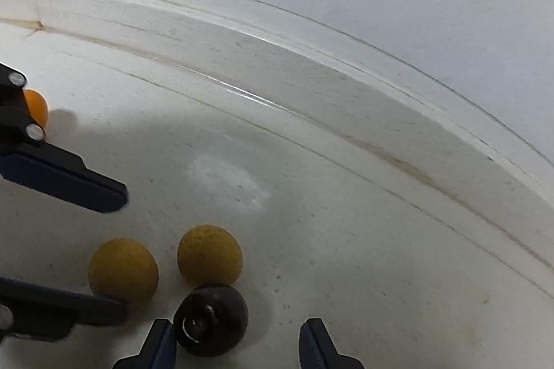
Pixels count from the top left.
If the orange fruit near (37, 105) and the tan fruits were packed into a tray keeping their left-to-right order from the photo, which end would the orange fruit near (37, 105) go in, right or left?

left

In a mirrored, selfie-style preview of this shot, which way from the orange fruit near (37, 105) is the tan fruits: right or left?

left

